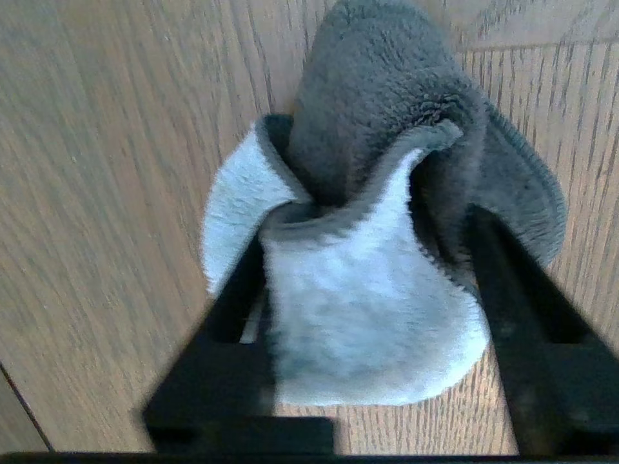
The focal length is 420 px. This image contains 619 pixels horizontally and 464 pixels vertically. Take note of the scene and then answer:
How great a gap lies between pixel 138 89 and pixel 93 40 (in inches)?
0.89

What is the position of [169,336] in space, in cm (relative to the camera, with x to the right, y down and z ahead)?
(-7.6, 5.7, 23.7)

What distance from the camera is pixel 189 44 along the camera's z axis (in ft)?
0.532

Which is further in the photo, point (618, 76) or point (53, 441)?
point (53, 441)

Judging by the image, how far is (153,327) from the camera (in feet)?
0.772

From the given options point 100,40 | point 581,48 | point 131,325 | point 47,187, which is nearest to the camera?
point 581,48

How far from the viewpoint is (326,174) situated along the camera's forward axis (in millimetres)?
135

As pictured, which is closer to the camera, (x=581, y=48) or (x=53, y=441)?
(x=581, y=48)

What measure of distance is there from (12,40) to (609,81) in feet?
0.737

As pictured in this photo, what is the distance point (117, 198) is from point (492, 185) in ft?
0.531

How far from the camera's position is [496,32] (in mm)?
142

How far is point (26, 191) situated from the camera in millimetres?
205

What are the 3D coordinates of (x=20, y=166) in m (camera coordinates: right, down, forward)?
(-0.129, -0.029, 0.200)

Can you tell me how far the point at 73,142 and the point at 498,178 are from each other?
0.174 m

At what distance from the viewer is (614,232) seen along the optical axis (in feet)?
0.555

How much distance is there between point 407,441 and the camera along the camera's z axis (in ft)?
0.821

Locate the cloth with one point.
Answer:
(351, 310)

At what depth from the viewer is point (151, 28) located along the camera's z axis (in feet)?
0.530
